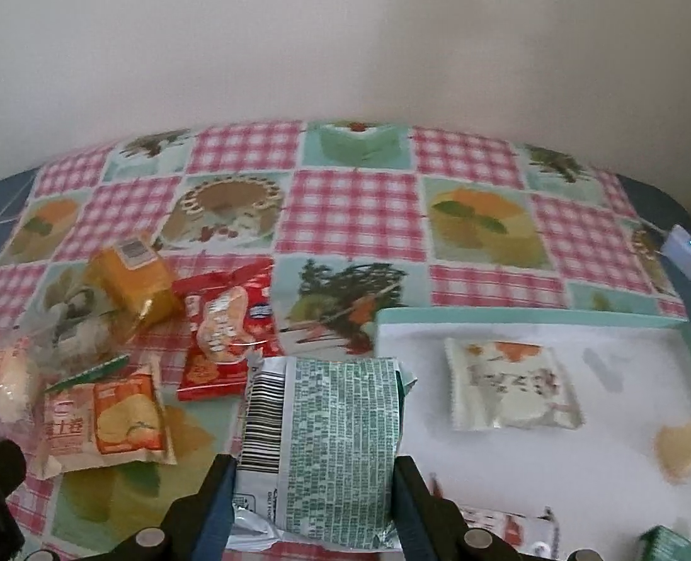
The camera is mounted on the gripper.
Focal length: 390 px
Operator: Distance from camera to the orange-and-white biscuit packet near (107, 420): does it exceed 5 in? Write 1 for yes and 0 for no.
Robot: 1
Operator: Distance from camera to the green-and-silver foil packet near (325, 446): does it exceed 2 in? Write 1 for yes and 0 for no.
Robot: 1
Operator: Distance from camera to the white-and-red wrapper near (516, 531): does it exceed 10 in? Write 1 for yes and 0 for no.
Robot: 0
